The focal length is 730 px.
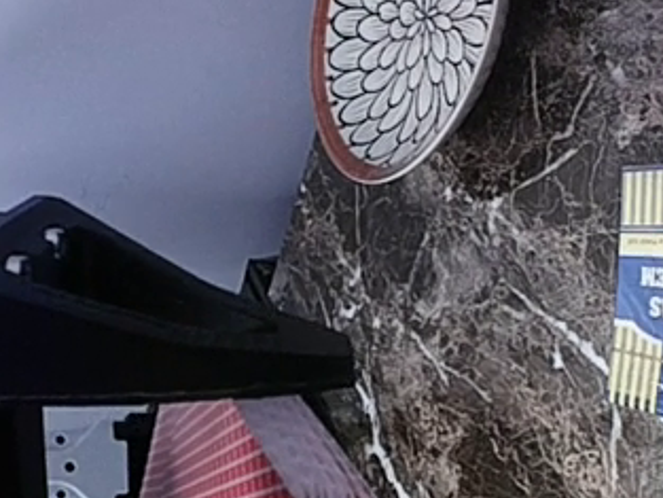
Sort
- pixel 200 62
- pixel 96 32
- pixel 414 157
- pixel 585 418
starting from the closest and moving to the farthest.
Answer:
pixel 585 418, pixel 414 157, pixel 96 32, pixel 200 62

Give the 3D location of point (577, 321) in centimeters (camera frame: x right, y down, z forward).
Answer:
(11.0, 3.0, 31.0)

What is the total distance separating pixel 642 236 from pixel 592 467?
0.103 metres

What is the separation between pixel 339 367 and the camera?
0.429 feet

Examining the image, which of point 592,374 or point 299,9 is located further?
point 299,9

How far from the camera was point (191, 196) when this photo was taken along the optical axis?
611 millimetres

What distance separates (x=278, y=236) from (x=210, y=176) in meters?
0.094

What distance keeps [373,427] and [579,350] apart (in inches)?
7.29

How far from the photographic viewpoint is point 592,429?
0.295 meters

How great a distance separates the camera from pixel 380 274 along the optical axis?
467 millimetres

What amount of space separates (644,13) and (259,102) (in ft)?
1.196

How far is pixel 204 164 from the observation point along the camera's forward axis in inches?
23.61

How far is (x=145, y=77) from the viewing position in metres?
0.542

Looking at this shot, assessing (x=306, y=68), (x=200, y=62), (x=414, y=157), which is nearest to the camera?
(x=414, y=157)

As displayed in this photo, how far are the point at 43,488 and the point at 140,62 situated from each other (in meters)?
0.422

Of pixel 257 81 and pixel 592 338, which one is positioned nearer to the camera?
pixel 592 338

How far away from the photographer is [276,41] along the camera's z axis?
568 mm

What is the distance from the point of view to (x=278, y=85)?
589 mm

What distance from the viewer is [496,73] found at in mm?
371

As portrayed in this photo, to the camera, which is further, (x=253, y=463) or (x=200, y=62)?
(x=200, y=62)

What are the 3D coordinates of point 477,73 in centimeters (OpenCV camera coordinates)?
(6.9, -8.1, 32.7)

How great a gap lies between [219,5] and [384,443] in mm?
344

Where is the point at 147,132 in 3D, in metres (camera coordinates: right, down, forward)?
(-0.146, -0.095, 0.566)
